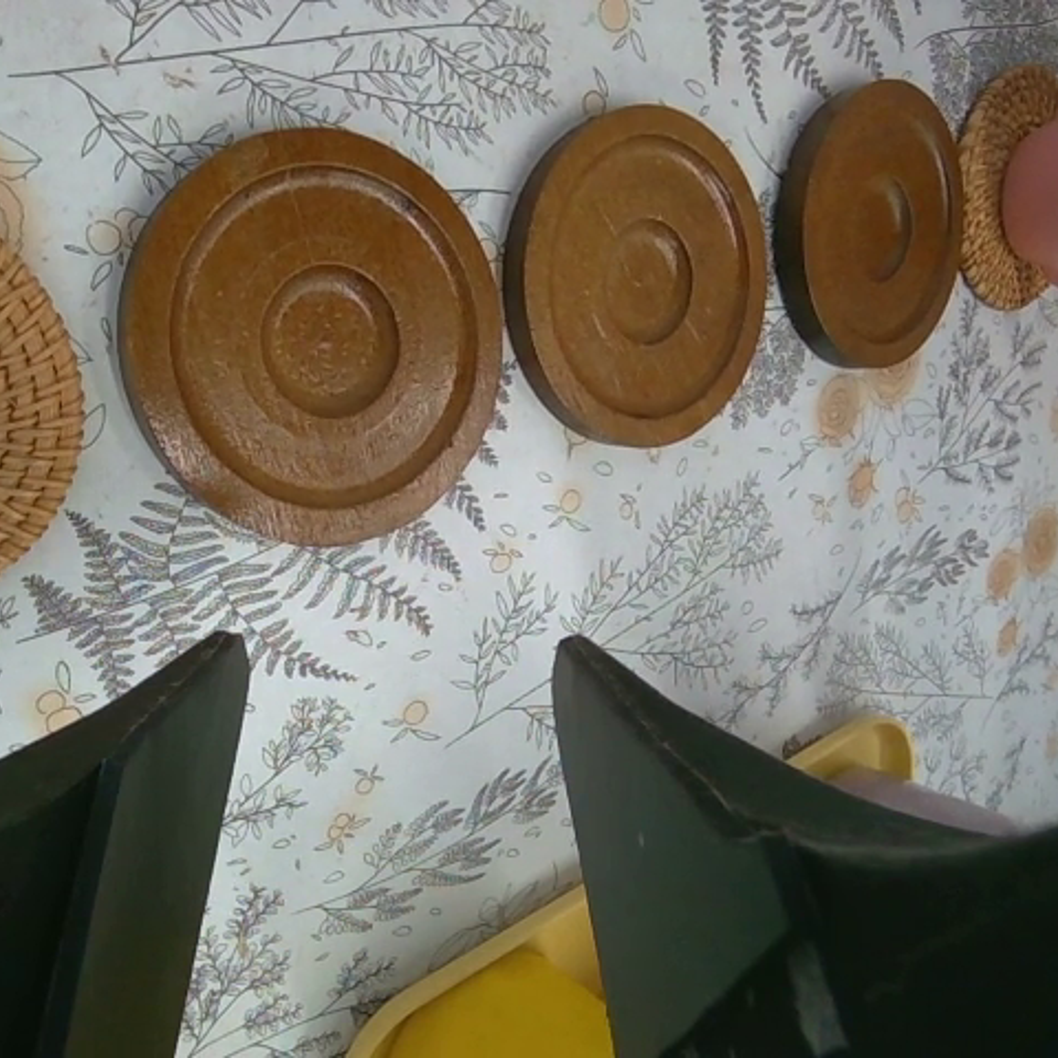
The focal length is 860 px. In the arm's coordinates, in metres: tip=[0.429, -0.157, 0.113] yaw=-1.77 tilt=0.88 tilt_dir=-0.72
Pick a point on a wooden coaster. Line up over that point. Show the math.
Wooden coaster: pixel (311, 309)
Where the gripper would land: (213, 565)
Error right in the picture ~ 0.027 m
Error up in the picture ~ 0.069 m
Picture right, in the arm's axes = (cos(yaw), sin(yaw)) = (cos(-1.77), sin(-1.77)) = (-0.198, -0.980)
Picture up, in the arm's axes = (-sin(yaw), cos(yaw)) = (0.980, -0.198)
Move = error right * picture right + error up * picture up = 0.027 * (-0.198, -0.980) + 0.069 * (0.980, -0.198) = (0.062, -0.040) m
New position = tip + move = (0.429, -0.157) + (0.062, -0.040) = (0.491, -0.197) m
Distance to move = sqrt(0.062**2 + (-0.040)**2) = 0.074 m
Lined up before the move (within 0.02 m)? 0.074 >= 0.02, so no
